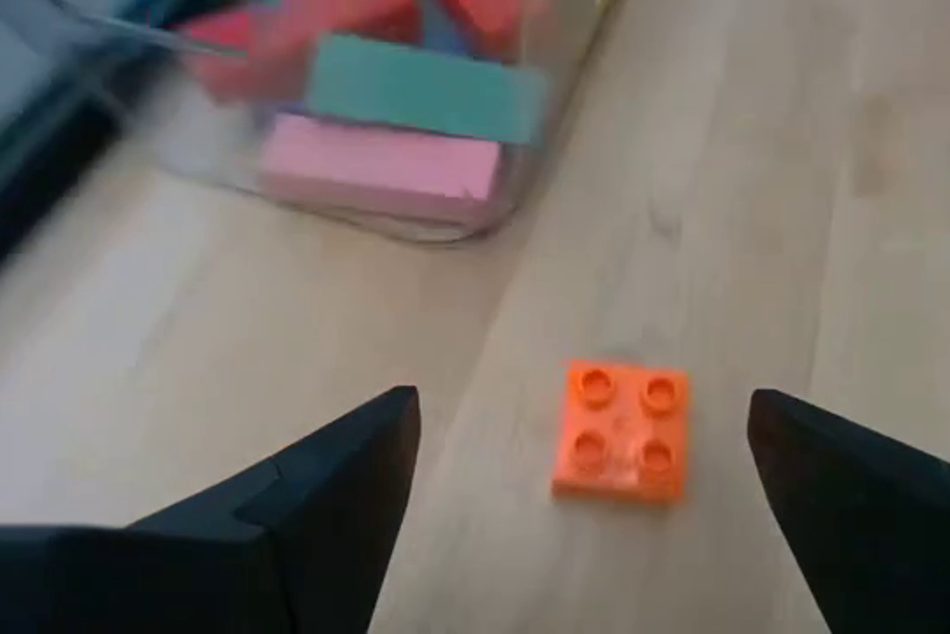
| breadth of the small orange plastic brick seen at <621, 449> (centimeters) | 3.0 |
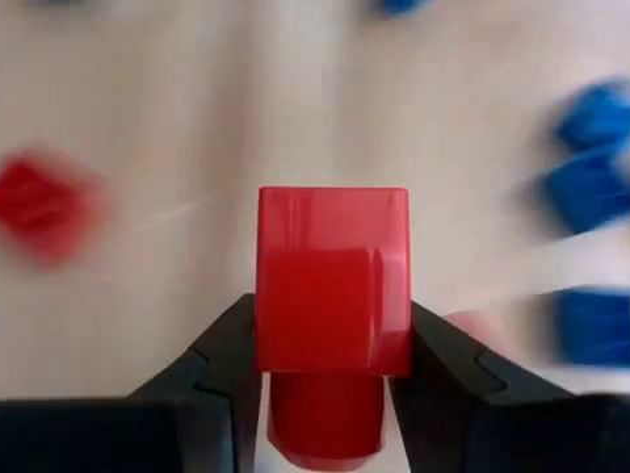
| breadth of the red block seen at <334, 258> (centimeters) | 2.9 |
